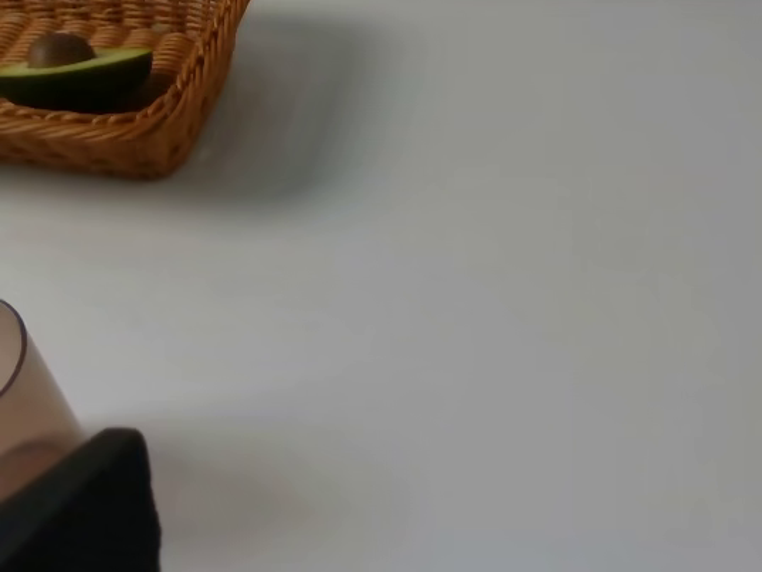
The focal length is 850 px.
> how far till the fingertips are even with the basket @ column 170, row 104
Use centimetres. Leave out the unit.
36.4
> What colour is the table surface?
Light grey or white
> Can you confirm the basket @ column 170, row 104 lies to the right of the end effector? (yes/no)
no
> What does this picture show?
A pale tabletop with part of a wicker basket holding a halved avocado at the top left, and a pinkish cylindrical object beside a dark gripper part at the lower left.
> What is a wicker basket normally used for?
It is used for holding or carrying things such as food.
